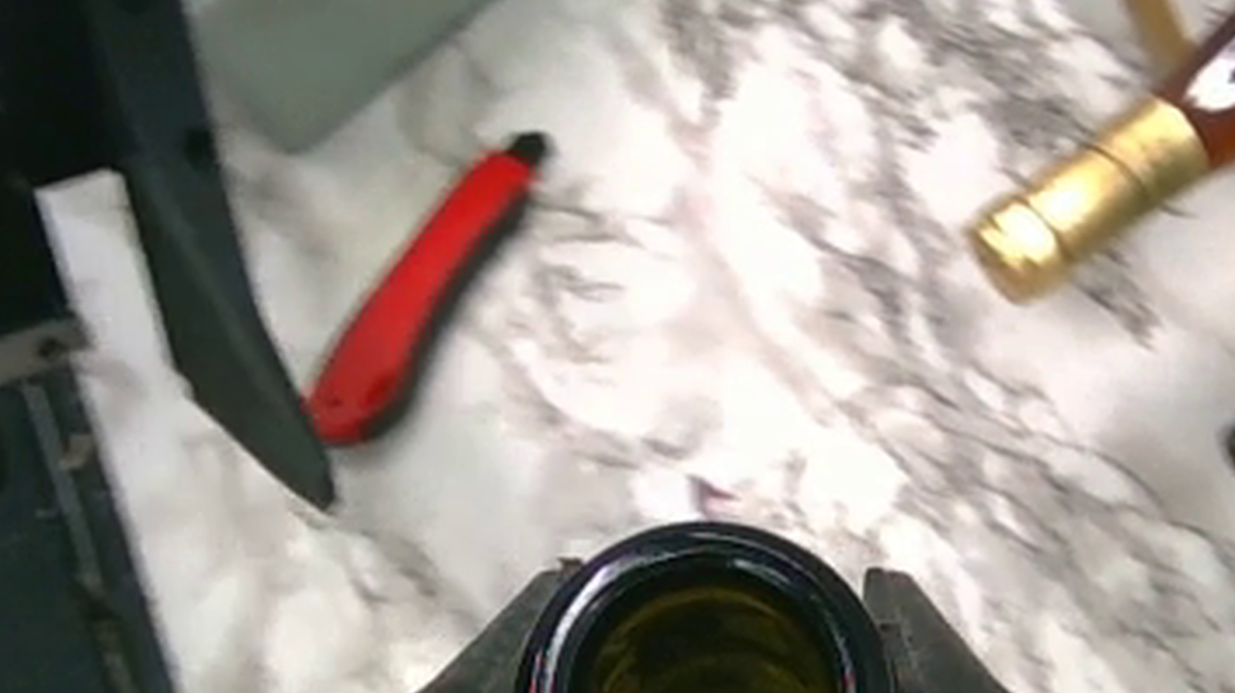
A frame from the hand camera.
Input: In a selfie-style mirrored version of this photo, is the red knife at 367,388 on the left side?
Output: no
Input: Suppose a light puff of air blows the red knife at 367,388 slightly toward the camera's right. Do the red knife at 367,388 and the gold cap at 1101,189 end up further apart or closer together?
Output: closer together
Input: If you read the image row by row starting at the top edge, which of the gold cap at 1101,189 or the red knife at 367,388 comes up first?
Output: the gold cap
